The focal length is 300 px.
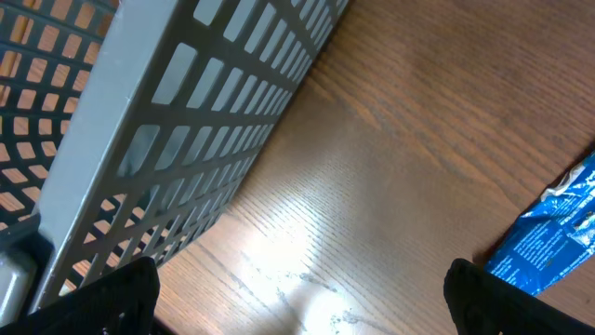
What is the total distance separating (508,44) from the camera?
0.288m

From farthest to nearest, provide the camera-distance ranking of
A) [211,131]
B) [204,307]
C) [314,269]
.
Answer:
[204,307] > [314,269] > [211,131]

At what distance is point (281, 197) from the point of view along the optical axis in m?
0.363

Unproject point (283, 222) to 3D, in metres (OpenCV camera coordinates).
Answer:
(-0.020, 0.066, 0.365)

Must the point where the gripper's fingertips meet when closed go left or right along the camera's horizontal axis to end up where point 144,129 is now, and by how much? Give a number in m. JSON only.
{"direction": "left", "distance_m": 0.057}

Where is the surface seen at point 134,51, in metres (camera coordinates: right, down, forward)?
(-0.050, -0.035, 0.091)

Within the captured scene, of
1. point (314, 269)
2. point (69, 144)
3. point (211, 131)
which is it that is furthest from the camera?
point (314, 269)

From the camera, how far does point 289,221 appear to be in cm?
36.2

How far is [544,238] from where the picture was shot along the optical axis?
27.6 cm

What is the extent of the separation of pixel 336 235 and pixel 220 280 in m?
0.167

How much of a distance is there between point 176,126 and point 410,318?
328 mm

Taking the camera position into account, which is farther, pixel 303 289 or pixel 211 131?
pixel 303 289

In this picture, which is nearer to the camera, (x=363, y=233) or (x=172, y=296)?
(x=363, y=233)

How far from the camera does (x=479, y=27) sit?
0.293 meters

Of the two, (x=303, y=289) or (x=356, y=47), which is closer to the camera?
(x=356, y=47)

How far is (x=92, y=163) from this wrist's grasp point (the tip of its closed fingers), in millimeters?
76

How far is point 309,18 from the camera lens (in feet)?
0.712

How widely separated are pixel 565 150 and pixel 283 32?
288 millimetres

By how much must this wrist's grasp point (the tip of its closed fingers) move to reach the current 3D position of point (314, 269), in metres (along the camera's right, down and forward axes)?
(0.019, 0.087, 0.265)

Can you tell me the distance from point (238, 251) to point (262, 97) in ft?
0.745

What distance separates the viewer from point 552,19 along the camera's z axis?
0.277 meters

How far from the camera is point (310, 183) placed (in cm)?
35.1

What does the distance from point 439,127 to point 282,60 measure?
186mm

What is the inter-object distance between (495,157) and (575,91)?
0.287 feet

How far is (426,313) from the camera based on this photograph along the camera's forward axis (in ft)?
1.085

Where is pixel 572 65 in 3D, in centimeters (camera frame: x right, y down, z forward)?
(25.2, -9.5, 27.6)

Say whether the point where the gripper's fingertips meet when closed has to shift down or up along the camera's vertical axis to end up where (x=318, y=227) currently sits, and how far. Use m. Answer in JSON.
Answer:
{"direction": "down", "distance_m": 0.036}
